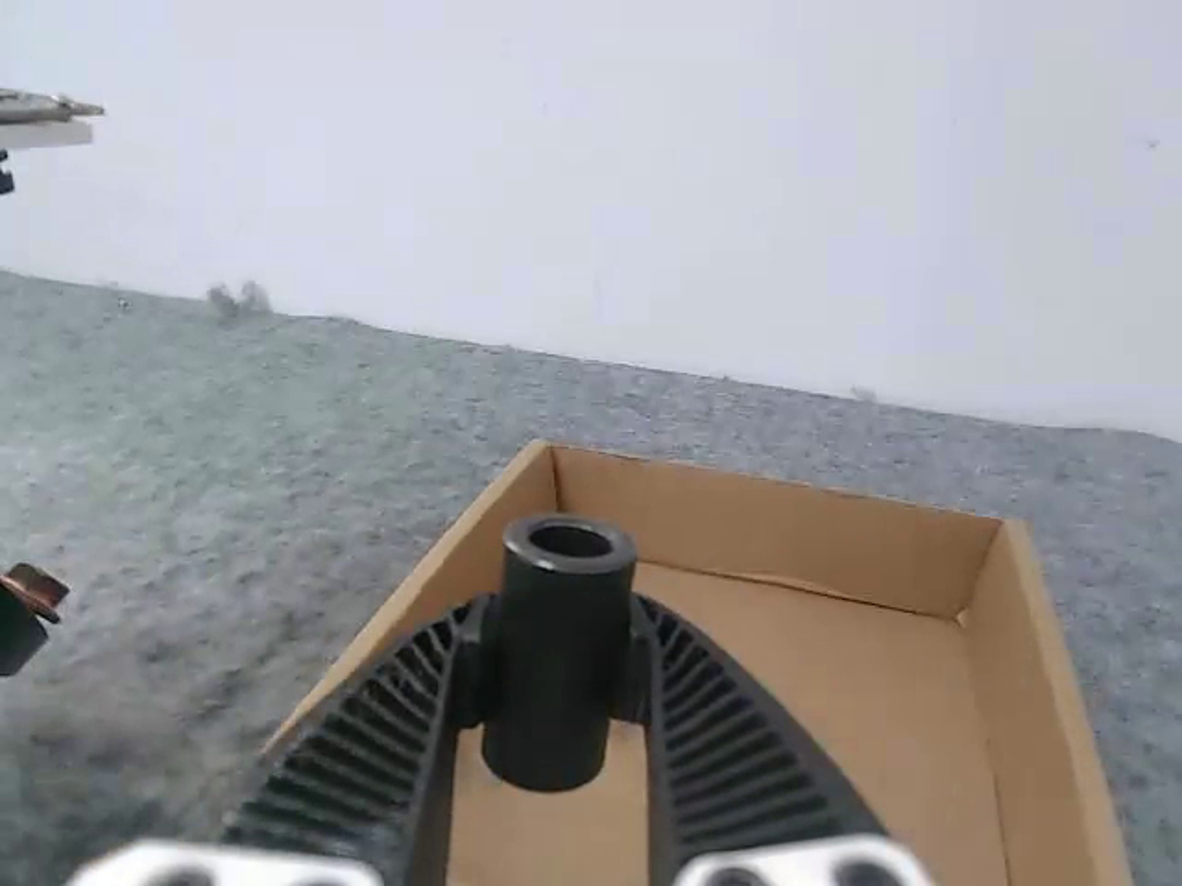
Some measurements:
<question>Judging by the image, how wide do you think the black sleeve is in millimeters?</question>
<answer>18 mm</answer>
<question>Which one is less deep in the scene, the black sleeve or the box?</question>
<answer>The black sleeve</answer>
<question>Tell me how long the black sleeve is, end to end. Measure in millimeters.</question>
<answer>38 mm</answer>
